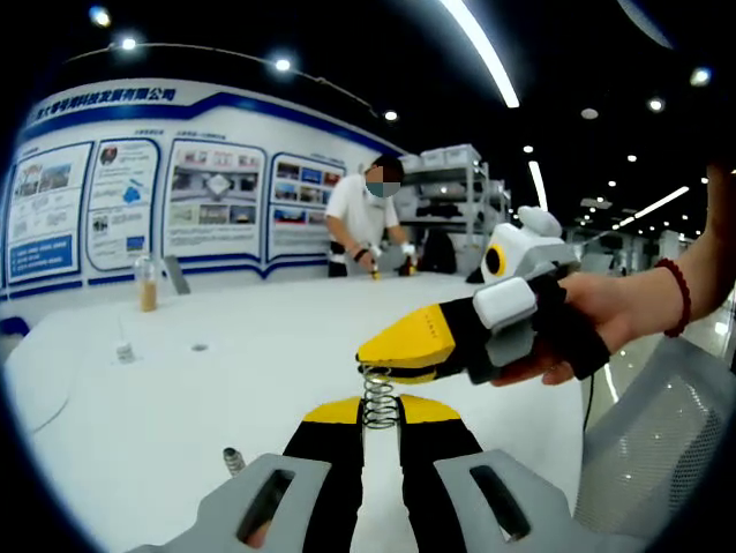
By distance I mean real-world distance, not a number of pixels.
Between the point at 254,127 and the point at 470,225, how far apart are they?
2.262 metres

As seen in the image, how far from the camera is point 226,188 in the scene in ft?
5.952

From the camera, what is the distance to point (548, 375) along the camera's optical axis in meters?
0.138

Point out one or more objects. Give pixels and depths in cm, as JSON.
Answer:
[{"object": "person", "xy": [366, 224], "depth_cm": 158.8}]

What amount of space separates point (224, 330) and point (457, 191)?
381.3 cm

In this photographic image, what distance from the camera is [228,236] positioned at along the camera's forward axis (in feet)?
6.305

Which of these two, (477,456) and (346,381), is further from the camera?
(346,381)

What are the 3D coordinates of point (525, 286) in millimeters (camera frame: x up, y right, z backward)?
(-5, 84, -111)

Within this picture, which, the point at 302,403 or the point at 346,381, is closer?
the point at 302,403

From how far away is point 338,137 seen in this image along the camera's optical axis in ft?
8.578

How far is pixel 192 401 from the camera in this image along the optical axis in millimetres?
235

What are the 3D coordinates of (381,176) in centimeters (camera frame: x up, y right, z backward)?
(60.3, 7.7, -138.3)

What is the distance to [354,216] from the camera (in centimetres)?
155.5

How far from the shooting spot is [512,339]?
11.2 cm

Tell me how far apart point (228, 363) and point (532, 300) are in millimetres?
437

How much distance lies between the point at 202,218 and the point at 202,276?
0.498 metres

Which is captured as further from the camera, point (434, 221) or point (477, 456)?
point (434, 221)

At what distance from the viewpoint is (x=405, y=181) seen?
2885 millimetres
